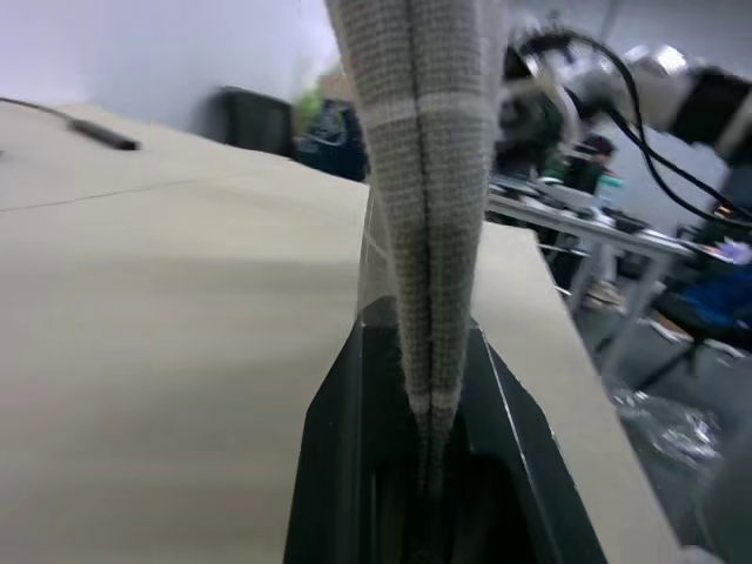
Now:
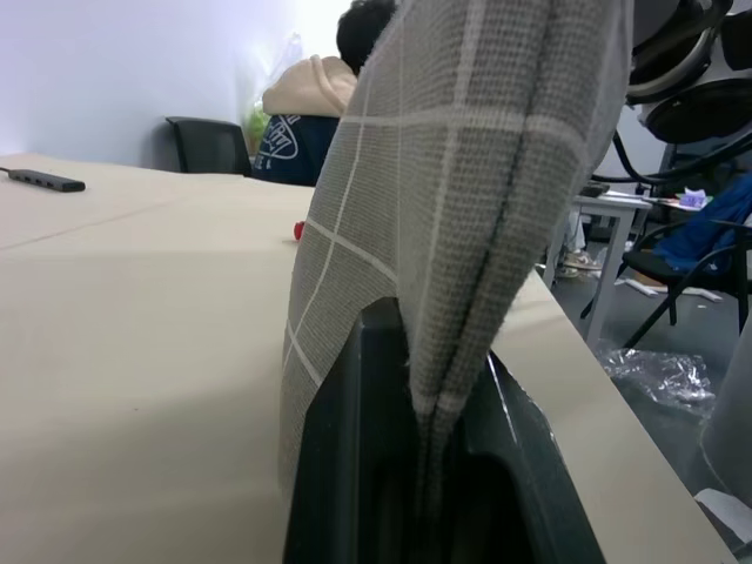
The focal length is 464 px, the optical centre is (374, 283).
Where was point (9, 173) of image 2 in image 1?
[71, 121]
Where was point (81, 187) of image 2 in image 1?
[138, 146]
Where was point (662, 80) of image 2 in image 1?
moved
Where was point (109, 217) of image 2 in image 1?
[160, 183]
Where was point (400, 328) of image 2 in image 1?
on the gripper
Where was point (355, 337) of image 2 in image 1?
on the gripper
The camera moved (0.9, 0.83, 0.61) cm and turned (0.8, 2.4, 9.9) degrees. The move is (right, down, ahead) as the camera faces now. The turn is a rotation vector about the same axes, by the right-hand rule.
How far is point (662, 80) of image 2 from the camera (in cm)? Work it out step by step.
In image 1: it moved, so can't triangulate
Depth ≈ 26.6 cm
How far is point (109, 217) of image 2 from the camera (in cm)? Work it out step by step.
In image 1: (160, 183)
Lens distortion: small
Without the rotation = (160, 183) rotated by (-0.8, -2.4, -9.9) degrees = (123, 228)
Parallax in x = 123 - 109 = 14 px
Pixels from centre = 123 - 374 = -251 px
Depth = (focal length * move right - pixels from centre * move ahead) / parallax = (464 * 0.9 - (-251) * 0.61) / 14 = (417.6 - (-153.11)) / 14 = 570.71 / 14 = 40.8 cm
